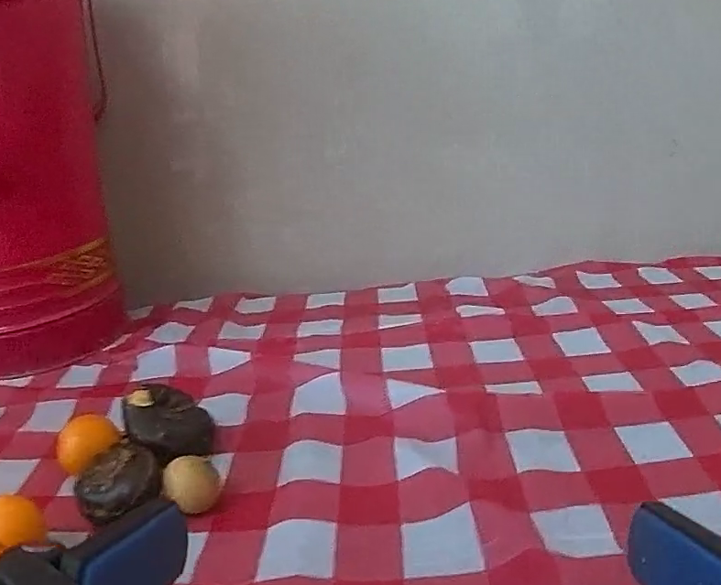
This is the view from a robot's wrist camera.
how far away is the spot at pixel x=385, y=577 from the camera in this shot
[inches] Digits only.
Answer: 8.9
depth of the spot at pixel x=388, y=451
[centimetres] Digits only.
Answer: 30.5
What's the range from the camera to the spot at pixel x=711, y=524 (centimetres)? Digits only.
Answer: 22.8
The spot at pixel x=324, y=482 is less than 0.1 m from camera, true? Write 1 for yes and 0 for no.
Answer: 0
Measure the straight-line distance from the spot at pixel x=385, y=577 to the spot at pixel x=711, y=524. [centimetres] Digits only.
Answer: 12.8
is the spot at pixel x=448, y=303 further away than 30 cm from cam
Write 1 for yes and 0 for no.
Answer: 1
